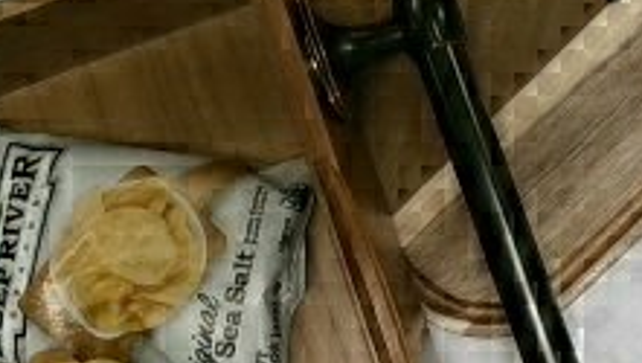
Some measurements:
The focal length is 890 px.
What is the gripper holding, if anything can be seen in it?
No gripper fingers are clearly visible, and nothing can be seen being held.
Pick the nearer of the spot at (541, 294) and the spot at (422, 169).
Measured from the camera, the closer of the spot at (541, 294) and the spot at (422, 169) is the spot at (541, 294).
Can you measure the point at pixel (155, 85) to the chip bag at pixel (106, 280)? Roughly is fine.
The actual distance between the point at pixel (155, 85) and the chip bag at pixel (106, 280) is close to 0.10 m.
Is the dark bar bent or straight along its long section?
The long section of the dark bar is straight.
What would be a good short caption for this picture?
Chip bag beside a dark handle
How far is the chip bag at pixel (106, 280) from where the picture was taken? Roughly is fine.
The chip bag at pixel (106, 280) lies at roughly 0.40 m from the camera.
Tell me if the point at pixel (155, 85) is beyond 1.1 m from the camera. Reply YES or NO.
NO
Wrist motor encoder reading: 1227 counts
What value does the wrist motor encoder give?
1227 counts
